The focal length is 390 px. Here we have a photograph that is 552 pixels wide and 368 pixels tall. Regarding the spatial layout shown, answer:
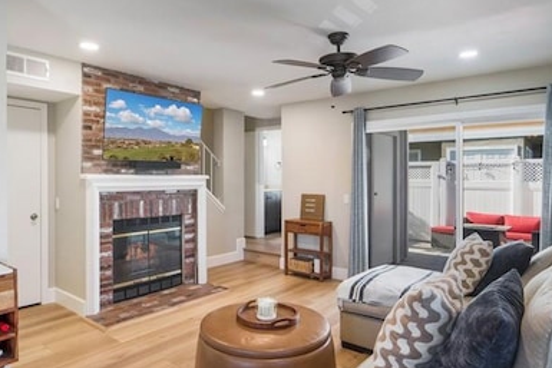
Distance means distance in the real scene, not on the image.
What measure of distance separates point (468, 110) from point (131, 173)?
3.88 m

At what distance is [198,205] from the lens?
4985mm

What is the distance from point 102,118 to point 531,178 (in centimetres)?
478

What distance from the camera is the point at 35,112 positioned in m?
4.06

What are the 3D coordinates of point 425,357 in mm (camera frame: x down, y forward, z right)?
(636, 1474, 543)

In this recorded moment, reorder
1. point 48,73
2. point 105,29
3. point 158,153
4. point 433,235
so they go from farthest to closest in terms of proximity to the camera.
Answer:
point 433,235, point 158,153, point 48,73, point 105,29

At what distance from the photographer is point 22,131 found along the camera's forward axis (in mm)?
3967

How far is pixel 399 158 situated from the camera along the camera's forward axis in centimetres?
549

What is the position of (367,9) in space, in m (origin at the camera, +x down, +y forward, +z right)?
(-1.20, 2.67, 0.62)

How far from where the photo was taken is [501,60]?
12.8 feet

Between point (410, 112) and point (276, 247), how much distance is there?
9.70ft

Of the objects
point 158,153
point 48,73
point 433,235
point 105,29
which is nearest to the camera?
point 105,29

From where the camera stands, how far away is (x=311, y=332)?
2.35m

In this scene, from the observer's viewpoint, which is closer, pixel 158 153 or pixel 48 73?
pixel 48 73

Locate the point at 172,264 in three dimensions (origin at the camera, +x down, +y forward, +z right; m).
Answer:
(0.99, 4.82, -1.30)

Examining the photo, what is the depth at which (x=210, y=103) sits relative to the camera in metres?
5.98

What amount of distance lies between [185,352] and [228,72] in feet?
9.20

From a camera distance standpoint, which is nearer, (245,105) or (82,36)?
(82,36)

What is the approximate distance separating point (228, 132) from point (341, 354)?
4.17m

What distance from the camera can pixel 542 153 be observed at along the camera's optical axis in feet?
13.5

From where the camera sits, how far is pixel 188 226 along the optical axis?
4.95 meters

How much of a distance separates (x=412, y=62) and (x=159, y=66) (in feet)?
8.36

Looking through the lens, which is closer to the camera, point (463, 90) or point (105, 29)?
point (105, 29)
